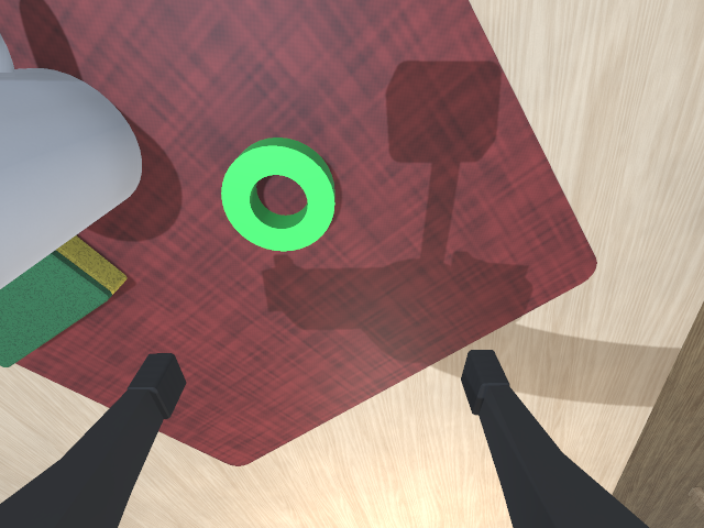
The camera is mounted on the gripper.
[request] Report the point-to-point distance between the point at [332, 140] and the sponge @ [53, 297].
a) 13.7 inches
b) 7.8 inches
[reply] b
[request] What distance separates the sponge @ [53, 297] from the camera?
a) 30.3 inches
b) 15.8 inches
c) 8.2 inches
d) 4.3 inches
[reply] c
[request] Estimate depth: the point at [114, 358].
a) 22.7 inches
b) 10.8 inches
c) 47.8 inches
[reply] b
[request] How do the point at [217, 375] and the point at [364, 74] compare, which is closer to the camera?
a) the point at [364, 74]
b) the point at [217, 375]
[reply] a
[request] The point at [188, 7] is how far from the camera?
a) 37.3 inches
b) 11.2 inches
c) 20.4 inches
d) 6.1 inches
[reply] d
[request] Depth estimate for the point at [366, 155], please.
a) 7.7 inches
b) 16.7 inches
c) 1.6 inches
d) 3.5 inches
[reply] a
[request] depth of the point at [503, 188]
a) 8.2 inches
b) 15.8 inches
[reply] a
